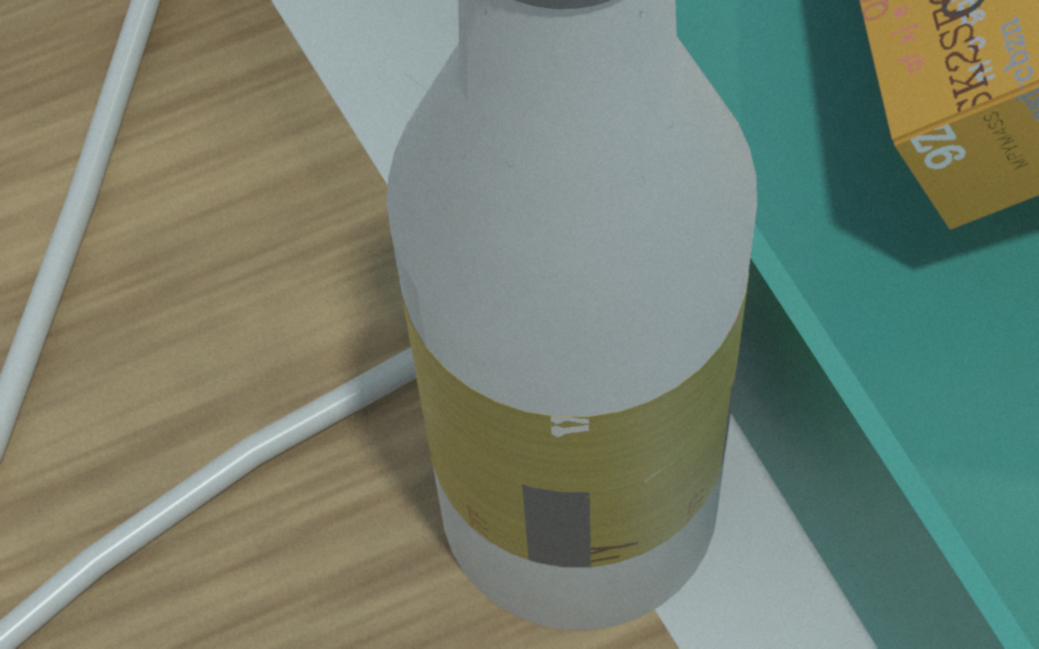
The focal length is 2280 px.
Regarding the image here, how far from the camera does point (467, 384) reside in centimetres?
38.1

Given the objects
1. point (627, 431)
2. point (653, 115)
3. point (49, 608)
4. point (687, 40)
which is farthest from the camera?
point (687, 40)

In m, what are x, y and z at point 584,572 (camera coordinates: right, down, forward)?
(0.013, 0.049, 0.448)

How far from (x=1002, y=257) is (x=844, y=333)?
0.041 meters

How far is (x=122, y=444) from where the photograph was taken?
1.652ft

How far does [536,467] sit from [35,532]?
0.477 ft

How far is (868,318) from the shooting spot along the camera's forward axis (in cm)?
50.7

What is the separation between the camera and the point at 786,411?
46.0 centimetres

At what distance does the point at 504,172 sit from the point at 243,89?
221 millimetres

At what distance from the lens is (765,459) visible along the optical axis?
0.492 m

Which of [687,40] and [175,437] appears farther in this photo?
[687,40]

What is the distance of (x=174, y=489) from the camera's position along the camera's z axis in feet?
1.615

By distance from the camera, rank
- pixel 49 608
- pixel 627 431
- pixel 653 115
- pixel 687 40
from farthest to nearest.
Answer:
pixel 687 40 → pixel 49 608 → pixel 627 431 → pixel 653 115

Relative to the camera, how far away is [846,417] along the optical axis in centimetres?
42.4

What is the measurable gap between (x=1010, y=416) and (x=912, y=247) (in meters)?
0.045

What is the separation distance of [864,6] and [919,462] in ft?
0.323

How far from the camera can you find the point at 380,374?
502mm

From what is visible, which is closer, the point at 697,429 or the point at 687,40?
the point at 697,429

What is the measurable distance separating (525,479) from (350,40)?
0.571ft

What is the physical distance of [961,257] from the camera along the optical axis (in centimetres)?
51.3

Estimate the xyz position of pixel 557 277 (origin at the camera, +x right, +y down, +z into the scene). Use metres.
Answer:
(0.006, -0.007, 0.345)

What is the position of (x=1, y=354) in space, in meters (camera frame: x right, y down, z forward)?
(-0.117, 0.007, 0.514)
